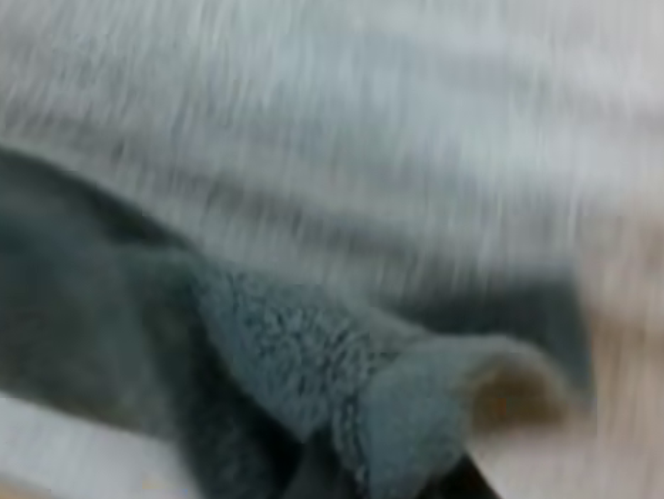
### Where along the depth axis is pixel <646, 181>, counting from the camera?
about 0.313 m

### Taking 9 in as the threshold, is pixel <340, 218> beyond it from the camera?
yep

